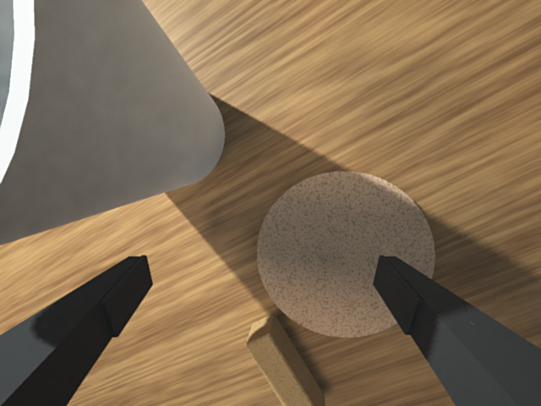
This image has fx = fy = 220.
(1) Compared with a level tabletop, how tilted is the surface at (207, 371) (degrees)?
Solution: 0
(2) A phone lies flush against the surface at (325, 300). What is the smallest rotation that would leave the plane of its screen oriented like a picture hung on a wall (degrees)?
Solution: 90
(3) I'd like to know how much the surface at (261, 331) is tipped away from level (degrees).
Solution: 89
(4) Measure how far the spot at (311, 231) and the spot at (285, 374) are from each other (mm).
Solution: 78
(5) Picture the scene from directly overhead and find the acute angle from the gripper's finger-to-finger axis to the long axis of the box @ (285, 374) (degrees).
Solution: 58
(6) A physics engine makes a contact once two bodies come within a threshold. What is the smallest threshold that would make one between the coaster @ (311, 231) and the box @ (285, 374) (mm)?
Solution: 6
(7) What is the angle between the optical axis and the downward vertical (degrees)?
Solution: 11
